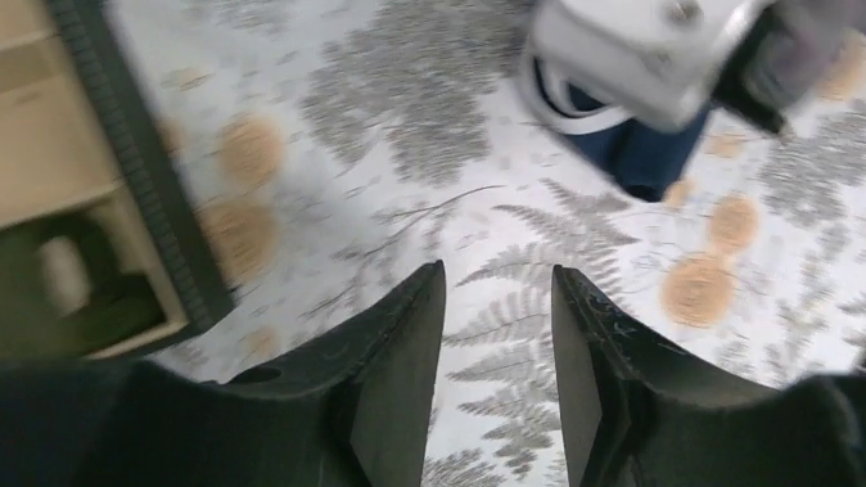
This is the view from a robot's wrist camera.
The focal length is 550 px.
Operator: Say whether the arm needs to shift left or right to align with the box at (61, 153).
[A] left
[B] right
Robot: [A] left
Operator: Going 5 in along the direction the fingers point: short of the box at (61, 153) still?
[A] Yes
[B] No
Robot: [B] No
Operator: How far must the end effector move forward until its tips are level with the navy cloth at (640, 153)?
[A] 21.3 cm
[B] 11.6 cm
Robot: [B] 11.6 cm
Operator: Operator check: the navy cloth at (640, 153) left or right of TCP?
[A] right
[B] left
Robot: [A] right
